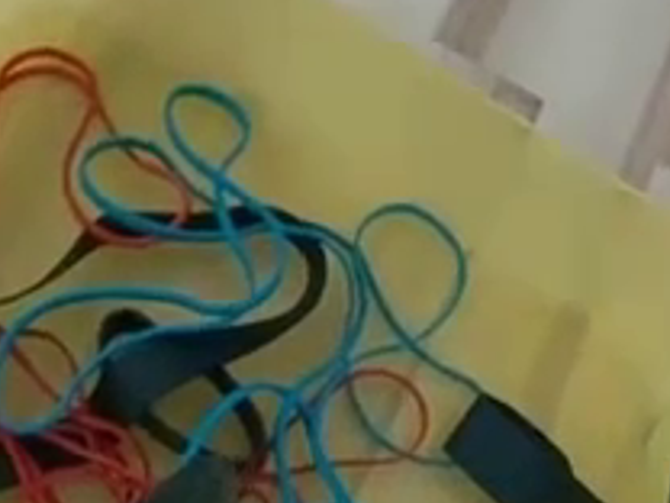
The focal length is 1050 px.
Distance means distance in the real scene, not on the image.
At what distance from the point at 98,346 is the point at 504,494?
0.117m

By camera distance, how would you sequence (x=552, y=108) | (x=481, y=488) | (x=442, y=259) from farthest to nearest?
1. (x=552, y=108)
2. (x=442, y=259)
3. (x=481, y=488)

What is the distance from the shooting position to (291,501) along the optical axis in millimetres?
282

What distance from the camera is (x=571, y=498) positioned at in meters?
0.284

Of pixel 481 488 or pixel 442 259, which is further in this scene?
pixel 442 259

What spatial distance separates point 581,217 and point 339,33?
83 mm

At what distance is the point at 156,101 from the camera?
12.73 inches

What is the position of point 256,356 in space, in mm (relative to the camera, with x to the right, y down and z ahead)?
(-22, 30, 300)

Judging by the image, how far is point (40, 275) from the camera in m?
0.299

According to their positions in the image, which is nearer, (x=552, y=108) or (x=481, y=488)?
(x=481, y=488)

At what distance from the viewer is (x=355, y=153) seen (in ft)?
1.080

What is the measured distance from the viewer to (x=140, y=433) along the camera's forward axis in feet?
0.919

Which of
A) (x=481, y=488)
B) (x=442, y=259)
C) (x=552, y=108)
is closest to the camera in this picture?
(x=481, y=488)

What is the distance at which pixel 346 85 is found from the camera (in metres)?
0.302

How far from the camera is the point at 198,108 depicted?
325mm

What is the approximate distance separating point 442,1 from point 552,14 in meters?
0.039

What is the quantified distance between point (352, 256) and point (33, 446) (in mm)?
107

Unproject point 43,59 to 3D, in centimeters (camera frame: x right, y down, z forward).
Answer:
(-8.8, -5.7, 32.1)

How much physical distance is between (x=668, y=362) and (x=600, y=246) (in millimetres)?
52

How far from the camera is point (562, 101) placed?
0.350m

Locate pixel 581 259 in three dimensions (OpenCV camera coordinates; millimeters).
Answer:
(75, 3, 316)
